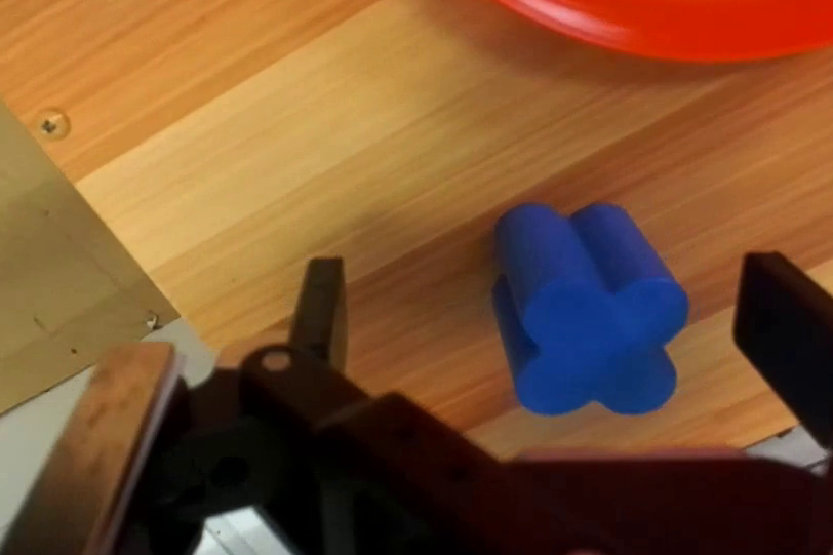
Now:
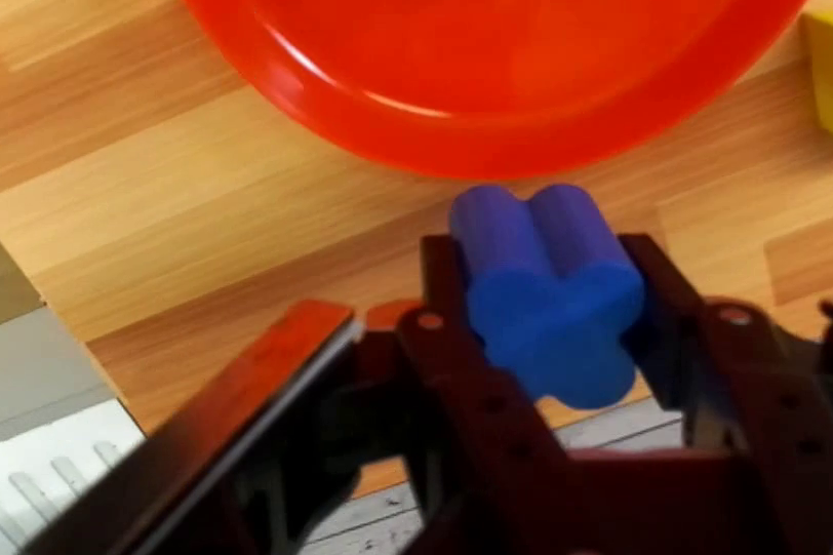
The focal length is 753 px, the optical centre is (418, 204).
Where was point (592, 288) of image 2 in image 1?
moved
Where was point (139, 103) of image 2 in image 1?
[273, 22]
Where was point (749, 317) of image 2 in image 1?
on the gripper
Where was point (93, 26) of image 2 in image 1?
out of view
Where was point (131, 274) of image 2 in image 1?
[274, 257]
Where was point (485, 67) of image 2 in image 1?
out of view
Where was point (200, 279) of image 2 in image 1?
[360, 254]
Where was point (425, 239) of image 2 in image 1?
moved
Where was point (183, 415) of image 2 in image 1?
on the gripper
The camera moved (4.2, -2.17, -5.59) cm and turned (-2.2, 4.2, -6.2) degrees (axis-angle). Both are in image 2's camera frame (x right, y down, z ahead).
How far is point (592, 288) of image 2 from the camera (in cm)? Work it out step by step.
Same point in image 1: it moved, so can't triangulate
Estimated depth ≈ 14.2 cm
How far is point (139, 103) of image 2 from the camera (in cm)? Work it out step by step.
Same point in image 1: (273, 22)
Lens distortion: small
Without the rotation = (273, 22) rotated by (2.2, -4.2, 6.2) degrees = (236, -30)
Parallax in y = -30 - 103 = -133 px
Pixels from centre = -30 - 204 = -234 px
Depth = (focal length * move down - pixels from centre * move ahead) / parallax = (753 * (-2.17) - (-234) * (-5.59)) / (-133) = (-1634.01 - 1308.06) / (-133) = -2942.07 / (-133) = 22.1 cm
